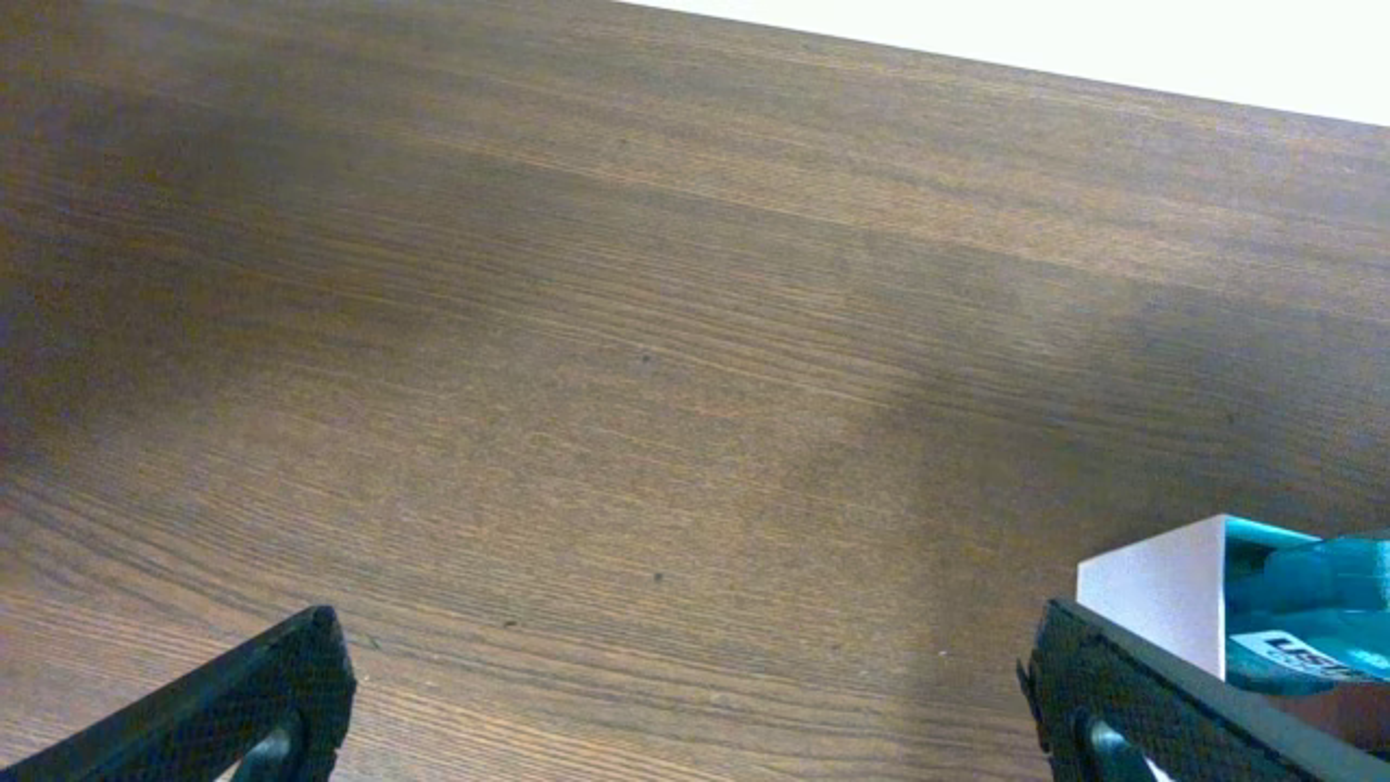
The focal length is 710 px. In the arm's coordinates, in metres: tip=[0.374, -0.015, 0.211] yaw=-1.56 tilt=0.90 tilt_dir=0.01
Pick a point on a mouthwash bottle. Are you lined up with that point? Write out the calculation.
Mouthwash bottle: at (1310, 604)
Where the gripper would land if it went straight down: (692, 697)
Error right in the picture ≈ 0.184 m
Error up in the picture ≈ 0.023 m
Picture right, in the arm's axes = (cos(yaw), sin(yaw)) = (cos(-1.56), sin(-1.56)) = (0.011, -1.000)
Picture up, in the arm's axes = (-sin(yaw), cos(yaw)) = (1.000, 0.011)
Move = error right × picture right + error up × picture up = 0.184 × (0.011, -1.000) + 0.023 × (1.000, 0.011) = (0.025, -0.184) m
Goal = tip + move = (0.374, -0.015) + (0.025, -0.184) = (0.399, -0.199) m
Length of the move = √(0.025² + (-0.184)²) = 0.186 m
Lined up (within 0.02 m)? 0.186 ≥ 0.02, so no
